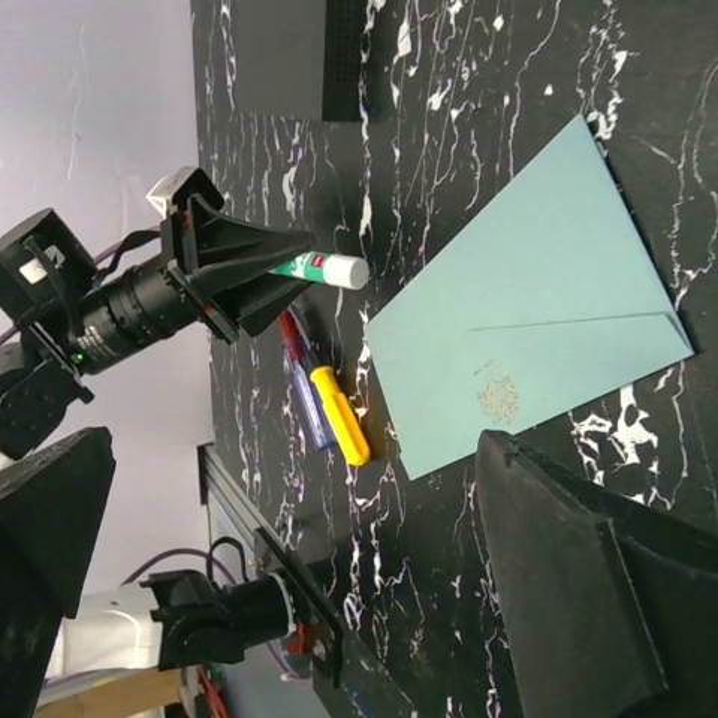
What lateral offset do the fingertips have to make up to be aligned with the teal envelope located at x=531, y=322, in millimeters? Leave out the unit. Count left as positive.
-109

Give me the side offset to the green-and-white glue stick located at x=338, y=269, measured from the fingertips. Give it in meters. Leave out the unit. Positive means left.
-0.020

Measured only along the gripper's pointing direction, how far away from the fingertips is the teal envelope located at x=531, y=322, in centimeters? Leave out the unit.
13.1

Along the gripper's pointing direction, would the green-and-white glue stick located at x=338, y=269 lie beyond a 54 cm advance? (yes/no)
no

